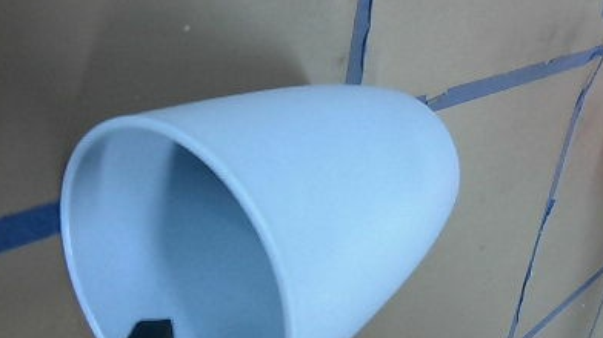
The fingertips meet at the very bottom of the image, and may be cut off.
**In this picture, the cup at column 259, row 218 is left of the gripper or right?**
Left.

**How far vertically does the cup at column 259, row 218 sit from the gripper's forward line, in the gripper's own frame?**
Up by 2.7 centimeters.

